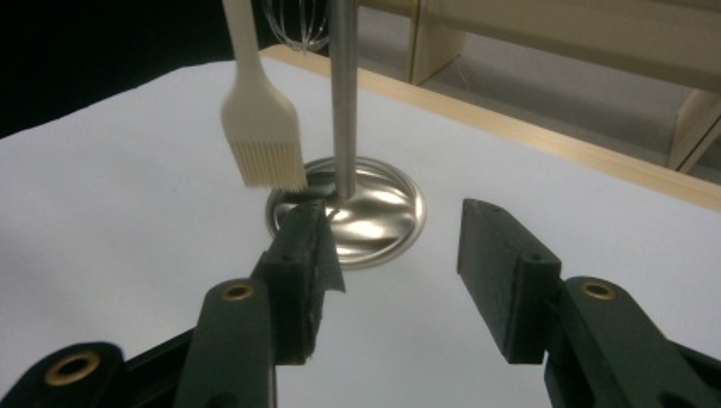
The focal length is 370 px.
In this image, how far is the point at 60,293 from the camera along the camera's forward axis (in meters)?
0.277

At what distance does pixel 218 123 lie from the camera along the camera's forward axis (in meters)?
0.448

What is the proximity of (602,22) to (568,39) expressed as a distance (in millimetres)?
121

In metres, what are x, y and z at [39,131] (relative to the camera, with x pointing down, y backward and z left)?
(-0.083, -0.421, 0.367)

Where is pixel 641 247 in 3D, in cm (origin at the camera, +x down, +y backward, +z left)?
(3.8, -32.1, -24.7)

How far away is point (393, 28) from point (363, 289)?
2.632 metres

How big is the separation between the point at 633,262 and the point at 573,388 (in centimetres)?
31.3

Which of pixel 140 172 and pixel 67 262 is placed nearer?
pixel 67 262

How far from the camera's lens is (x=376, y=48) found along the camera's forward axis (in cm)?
230.8

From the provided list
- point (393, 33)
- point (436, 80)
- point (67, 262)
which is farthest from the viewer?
point (393, 33)

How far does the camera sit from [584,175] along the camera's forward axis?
390mm

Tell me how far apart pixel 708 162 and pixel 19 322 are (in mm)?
2124

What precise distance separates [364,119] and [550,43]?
1391mm

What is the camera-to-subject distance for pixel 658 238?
32.8cm

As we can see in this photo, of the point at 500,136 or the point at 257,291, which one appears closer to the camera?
the point at 257,291

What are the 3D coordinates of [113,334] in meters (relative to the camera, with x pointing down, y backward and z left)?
(0.091, -0.256, 0.172)

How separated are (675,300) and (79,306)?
1.474 feet

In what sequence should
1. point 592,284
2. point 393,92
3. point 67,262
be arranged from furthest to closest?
point 393,92 → point 67,262 → point 592,284

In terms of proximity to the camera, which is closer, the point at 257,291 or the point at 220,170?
the point at 257,291

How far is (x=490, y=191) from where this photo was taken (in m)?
0.370

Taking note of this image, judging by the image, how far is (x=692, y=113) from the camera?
154.8 cm

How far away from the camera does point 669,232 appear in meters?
0.333

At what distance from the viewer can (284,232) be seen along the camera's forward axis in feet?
0.285
